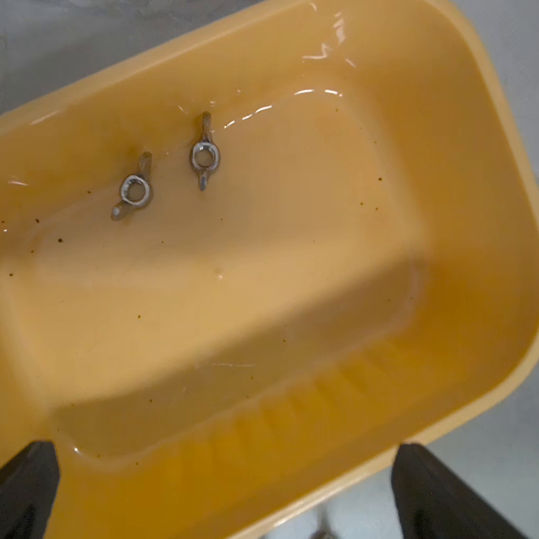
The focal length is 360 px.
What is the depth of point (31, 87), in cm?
17.6
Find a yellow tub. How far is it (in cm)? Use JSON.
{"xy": [225, 343], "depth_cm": 18.6}
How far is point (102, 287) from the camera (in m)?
0.179
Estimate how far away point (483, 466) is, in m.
0.206
